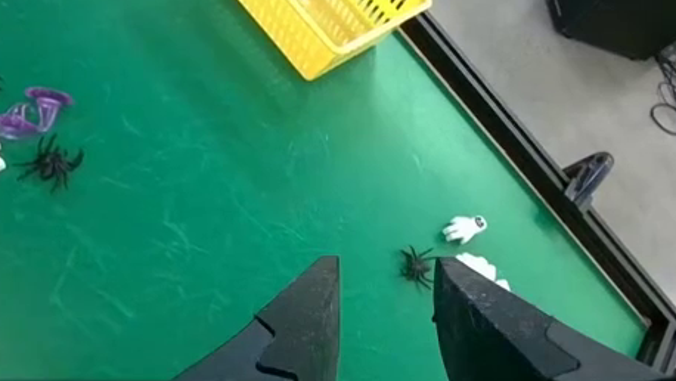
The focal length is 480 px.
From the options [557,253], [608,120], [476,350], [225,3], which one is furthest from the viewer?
[608,120]

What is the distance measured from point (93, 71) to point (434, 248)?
250 mm

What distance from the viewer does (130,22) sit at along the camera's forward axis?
0.320 meters

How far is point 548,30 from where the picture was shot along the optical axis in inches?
83.65

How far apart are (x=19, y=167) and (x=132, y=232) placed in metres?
0.066

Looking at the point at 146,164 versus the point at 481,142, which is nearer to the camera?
the point at 146,164

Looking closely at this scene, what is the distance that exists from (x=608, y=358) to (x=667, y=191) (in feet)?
7.793

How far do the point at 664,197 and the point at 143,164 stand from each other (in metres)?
2.255

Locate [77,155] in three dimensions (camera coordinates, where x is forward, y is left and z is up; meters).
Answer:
(0.272, 0.145, 0.019)

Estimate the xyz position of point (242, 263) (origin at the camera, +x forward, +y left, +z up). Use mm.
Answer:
(285, 56, -43)

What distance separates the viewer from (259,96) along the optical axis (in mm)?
336

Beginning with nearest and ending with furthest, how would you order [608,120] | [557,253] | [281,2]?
[281,2], [557,253], [608,120]

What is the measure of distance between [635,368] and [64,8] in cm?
35.0

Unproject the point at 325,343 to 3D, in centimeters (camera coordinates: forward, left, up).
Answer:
(7.8, 0.2, -2.5)

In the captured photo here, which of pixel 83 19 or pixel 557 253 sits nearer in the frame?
pixel 83 19

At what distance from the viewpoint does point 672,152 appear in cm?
213.0

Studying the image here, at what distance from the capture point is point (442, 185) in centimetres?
37.1

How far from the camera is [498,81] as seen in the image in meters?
1.836

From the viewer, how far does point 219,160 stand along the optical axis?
30.6cm

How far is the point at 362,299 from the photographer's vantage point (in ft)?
1.005

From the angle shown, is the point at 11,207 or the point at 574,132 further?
the point at 574,132

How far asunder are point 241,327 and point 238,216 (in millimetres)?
66

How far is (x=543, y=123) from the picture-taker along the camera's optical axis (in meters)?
1.848
